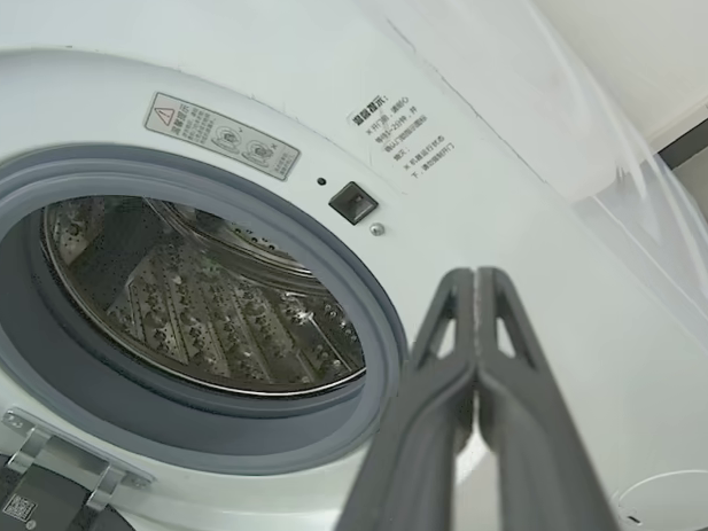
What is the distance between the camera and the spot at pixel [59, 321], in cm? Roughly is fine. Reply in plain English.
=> 56 centimeters, roughly.
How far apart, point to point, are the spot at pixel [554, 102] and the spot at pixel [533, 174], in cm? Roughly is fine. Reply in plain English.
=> Just about 18 centimeters.
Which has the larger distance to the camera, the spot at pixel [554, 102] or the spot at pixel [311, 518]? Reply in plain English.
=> The spot at pixel [311, 518] is farther.
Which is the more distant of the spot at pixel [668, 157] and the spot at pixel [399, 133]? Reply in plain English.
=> I think the spot at pixel [668, 157].
